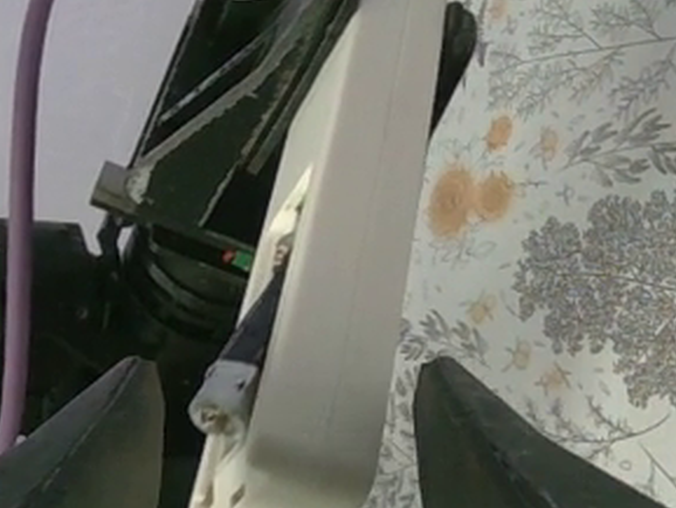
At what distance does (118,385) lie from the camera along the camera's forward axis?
0.423 feet

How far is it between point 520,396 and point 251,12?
0.338 metres

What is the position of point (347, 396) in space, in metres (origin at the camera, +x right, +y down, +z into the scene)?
(0.001, 0.021, 0.150)

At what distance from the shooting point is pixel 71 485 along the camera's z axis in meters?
0.093

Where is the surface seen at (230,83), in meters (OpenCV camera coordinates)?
(-0.026, -0.041, 0.245)

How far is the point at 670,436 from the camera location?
0.462m

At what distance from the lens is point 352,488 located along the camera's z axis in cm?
14.5

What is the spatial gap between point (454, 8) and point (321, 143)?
5.0 centimetres

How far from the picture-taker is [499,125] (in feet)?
1.972

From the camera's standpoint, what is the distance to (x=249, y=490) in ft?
0.485

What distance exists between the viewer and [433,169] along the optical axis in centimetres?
65.1

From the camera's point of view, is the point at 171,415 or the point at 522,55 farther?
the point at 522,55

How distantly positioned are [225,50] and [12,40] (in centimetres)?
46.1

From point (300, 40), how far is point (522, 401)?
0.378m

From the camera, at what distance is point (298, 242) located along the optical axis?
0.167 metres

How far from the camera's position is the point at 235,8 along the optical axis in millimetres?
271

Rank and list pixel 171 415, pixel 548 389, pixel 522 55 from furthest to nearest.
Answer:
pixel 522 55, pixel 548 389, pixel 171 415

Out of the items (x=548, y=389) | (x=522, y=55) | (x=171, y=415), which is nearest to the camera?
(x=171, y=415)

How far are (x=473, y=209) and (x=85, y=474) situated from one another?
0.524m

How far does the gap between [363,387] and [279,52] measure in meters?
0.087

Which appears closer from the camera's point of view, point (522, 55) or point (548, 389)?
point (548, 389)

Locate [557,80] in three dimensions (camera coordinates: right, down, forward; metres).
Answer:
(0.120, -0.095, 0.564)
